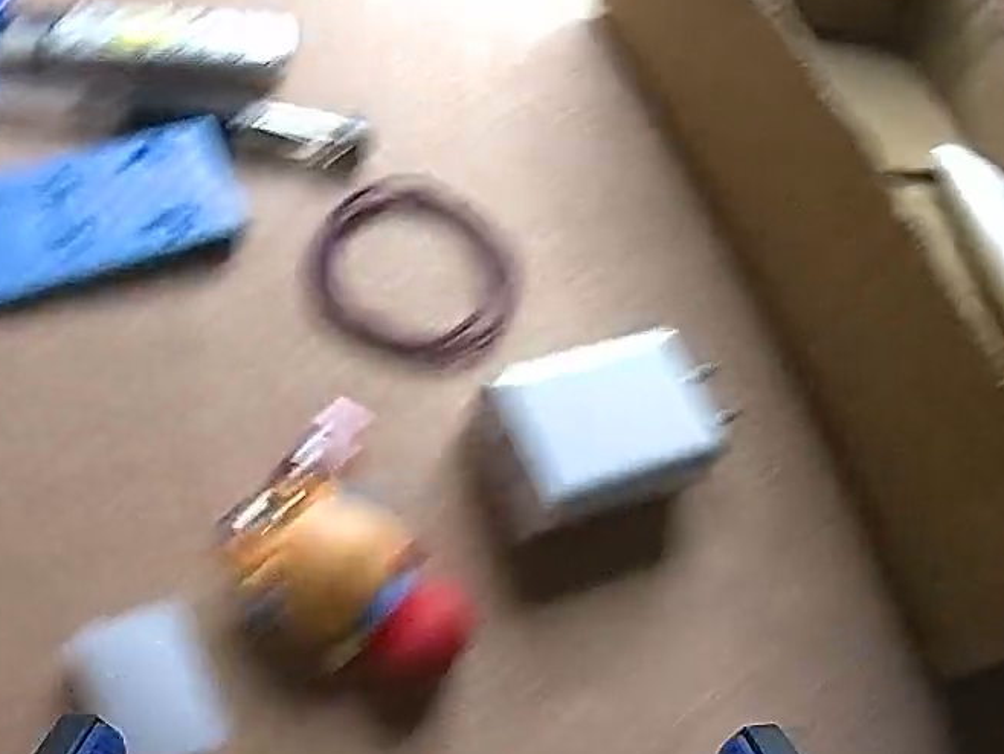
Query: Which side of the photo, top or bottom, should a crop start from so that the blue pouch disappears before the white cap seen at (150, 687)?
a: top b: bottom
Result: a
Query: If this photo were rotated a quarter turn anticlockwise, which part would the blue pouch end up in, bottom or top?
a: bottom b: top
Result: a
Query: Leave the leftmost of the two items and take the other. Which one gets taken, the white cap seen at (150, 687) or the white charger?
a: the white cap b: the white charger
Result: b
Query: Should I advise someone starting from the white cap seen at (150, 687) to search to the left in the image for the white charger?
a: no b: yes
Result: a
Query: Looking from the bottom of the picture upward, is the white charger seen later than the blue pouch?
a: no b: yes
Result: a
Query: Compared with the white cap seen at (150, 687), does the white charger have more room between it and the photo's bottom edge?
a: no b: yes
Result: b
